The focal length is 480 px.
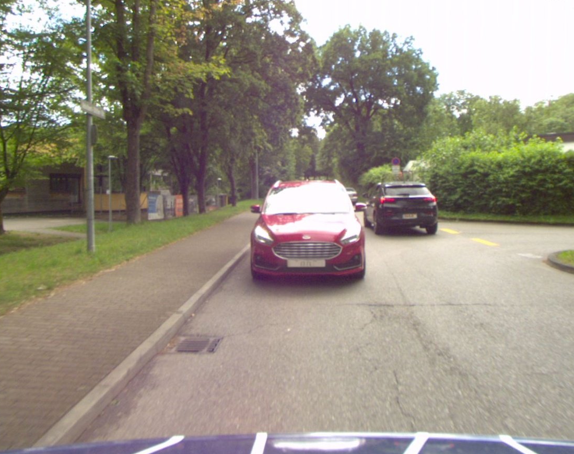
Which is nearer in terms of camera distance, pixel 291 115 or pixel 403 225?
pixel 403 225

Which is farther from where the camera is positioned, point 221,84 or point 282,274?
point 221,84

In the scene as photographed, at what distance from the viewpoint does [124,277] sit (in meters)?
8.04

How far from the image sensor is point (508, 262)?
9974mm

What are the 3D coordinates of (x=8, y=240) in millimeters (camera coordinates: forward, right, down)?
(19056, -11551, 547)

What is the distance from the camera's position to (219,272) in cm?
879

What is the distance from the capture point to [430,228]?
43.4 feet

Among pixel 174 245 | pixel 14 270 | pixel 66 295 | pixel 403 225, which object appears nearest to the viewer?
pixel 66 295

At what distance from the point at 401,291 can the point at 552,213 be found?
13.6 m

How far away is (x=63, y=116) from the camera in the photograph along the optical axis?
21301 millimetres

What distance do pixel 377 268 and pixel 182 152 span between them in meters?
16.2

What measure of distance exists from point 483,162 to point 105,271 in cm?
1696

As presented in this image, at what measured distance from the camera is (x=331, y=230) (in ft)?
25.1

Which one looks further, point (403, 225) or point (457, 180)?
point (457, 180)

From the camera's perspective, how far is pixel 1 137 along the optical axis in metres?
19.1

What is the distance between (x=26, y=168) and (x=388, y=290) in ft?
63.5

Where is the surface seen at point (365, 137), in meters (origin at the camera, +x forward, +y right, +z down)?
(52.00, 8.37, -9.85)

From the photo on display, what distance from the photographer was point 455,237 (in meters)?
14.7

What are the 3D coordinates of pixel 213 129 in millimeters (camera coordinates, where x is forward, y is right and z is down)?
(21129, -3408, -4399)

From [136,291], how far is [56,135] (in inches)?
595

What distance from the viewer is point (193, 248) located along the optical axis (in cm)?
1164

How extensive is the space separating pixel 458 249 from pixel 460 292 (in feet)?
16.5

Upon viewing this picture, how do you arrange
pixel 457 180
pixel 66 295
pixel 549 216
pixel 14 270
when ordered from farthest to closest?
pixel 457 180 → pixel 549 216 → pixel 14 270 → pixel 66 295
